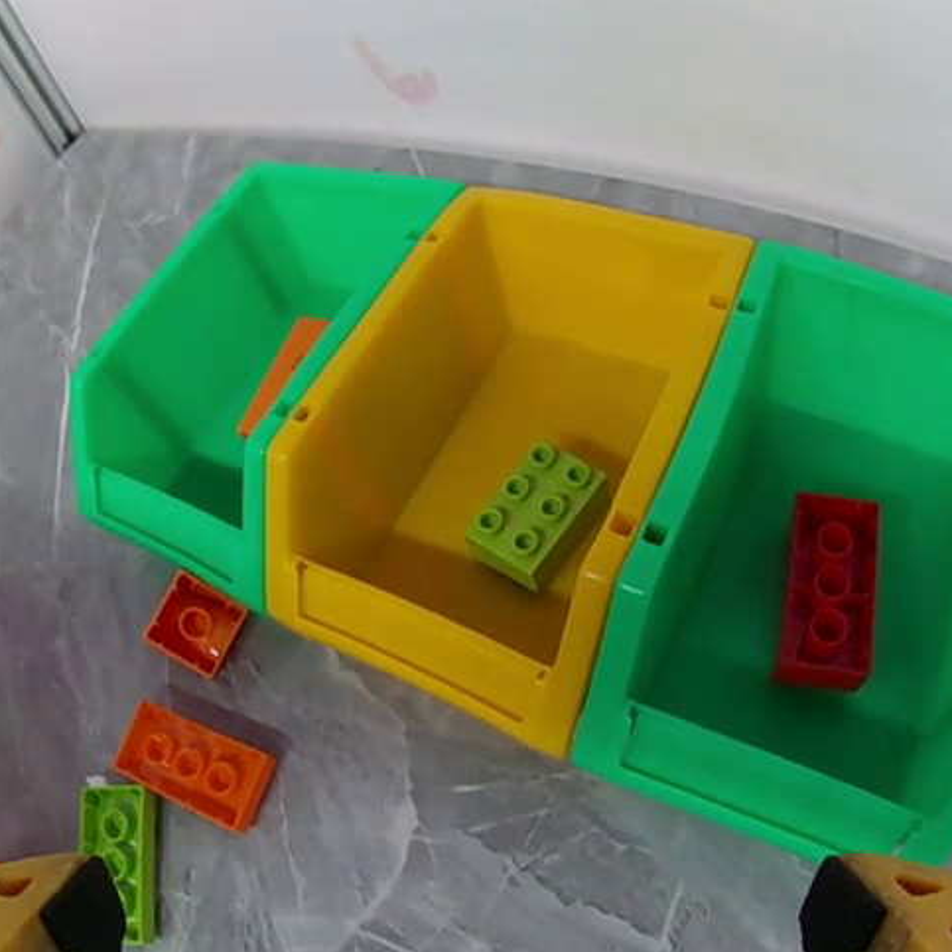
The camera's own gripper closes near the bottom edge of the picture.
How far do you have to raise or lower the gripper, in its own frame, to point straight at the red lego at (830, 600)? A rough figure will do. down 2 in
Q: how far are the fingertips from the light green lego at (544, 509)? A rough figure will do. roughly 8 in
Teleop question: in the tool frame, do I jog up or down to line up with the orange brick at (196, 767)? down
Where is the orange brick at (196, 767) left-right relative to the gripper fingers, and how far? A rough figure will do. left 4 in
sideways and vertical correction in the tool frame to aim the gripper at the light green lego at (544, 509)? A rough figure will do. right 1 in / down 2 in
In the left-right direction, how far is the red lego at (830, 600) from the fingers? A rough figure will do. right 5 in
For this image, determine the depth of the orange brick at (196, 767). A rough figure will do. roughly 12 in
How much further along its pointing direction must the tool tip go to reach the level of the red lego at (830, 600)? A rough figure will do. roughly 6 in
